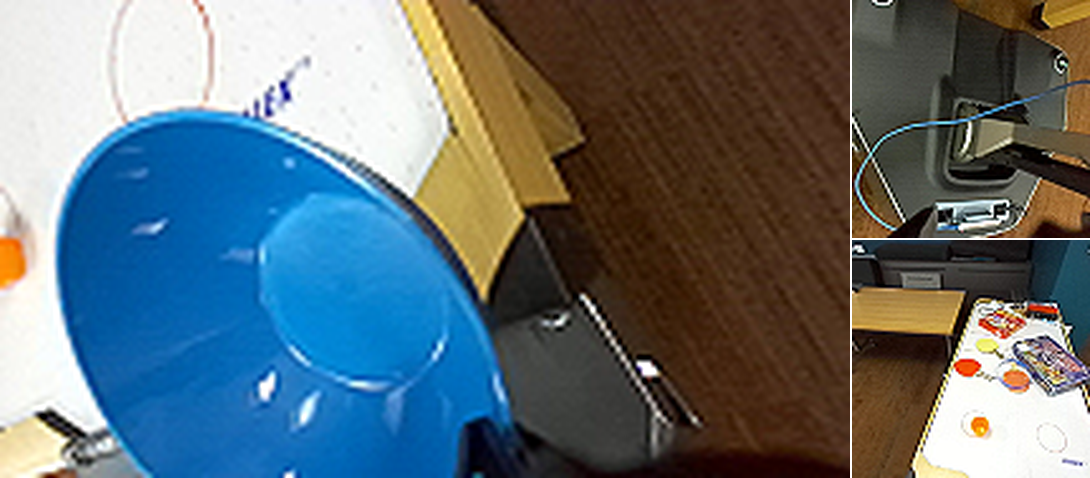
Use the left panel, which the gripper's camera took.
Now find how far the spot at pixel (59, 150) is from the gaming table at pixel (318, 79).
32.8 cm

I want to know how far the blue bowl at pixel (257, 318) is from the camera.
20.8 cm

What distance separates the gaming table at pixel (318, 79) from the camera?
27.7 cm

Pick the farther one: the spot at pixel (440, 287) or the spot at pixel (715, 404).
the spot at pixel (715, 404)

